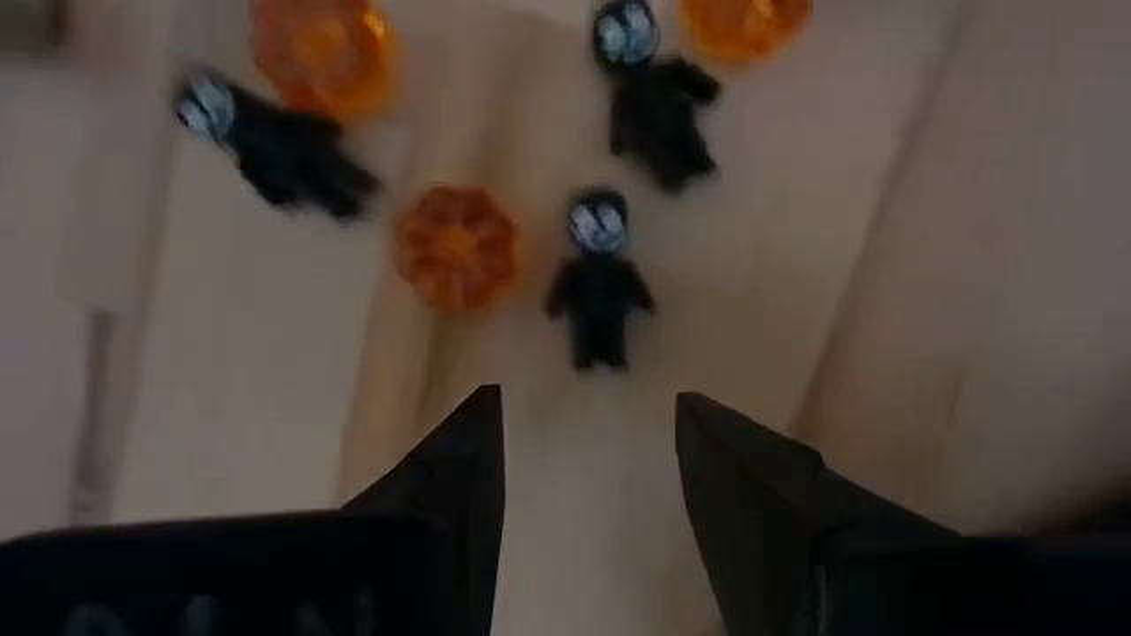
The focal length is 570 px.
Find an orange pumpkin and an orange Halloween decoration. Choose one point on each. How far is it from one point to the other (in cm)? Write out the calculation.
Orange pumpkin: at (739, 29), depth ≈ 10.6 cm
Orange Halloween decoration: at (456, 235), depth ≈ 10.7 cm
Gap across the image ≈ 6.5 cm
Depth gap = 10.7 − 10.6 = 0.1 cm
Straight-line distance = √(gap across the image² + depth gap²) = √(6.5² + 0.1²) = 6.5 cm
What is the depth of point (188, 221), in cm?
11.2
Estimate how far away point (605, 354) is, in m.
0.114
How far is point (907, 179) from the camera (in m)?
0.117
